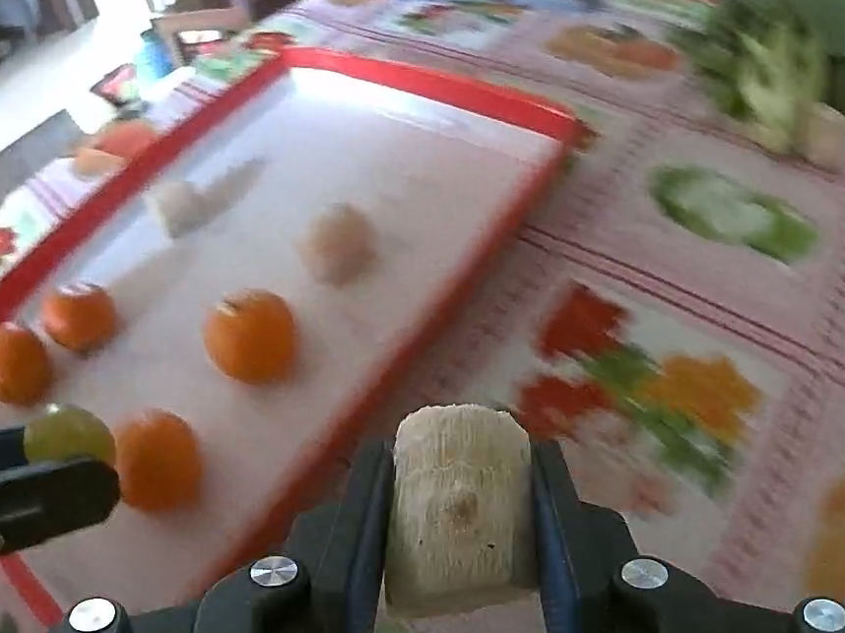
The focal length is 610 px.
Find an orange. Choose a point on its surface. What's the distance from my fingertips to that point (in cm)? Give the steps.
Where the fingertips would meet: at (456, 469), depth ~ 12.9 cm
Orange: at (250, 336), depth ~ 20.7 cm
Ahead = object depth - fingertip depth = 20.7 - 12.9 = 7.8 cm
Right of the fingertips ~ -7.2 cm
Down from the fingertips ~ -2.5 cm
Distance = sqrt(ahead**2 + right**2 + down**2) = sqrt(7.8**2 + (-7.2)**2 + (-2.5)**2) = 10.9 cm
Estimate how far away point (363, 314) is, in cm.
24.2
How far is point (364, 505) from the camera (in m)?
0.096
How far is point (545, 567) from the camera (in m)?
0.090
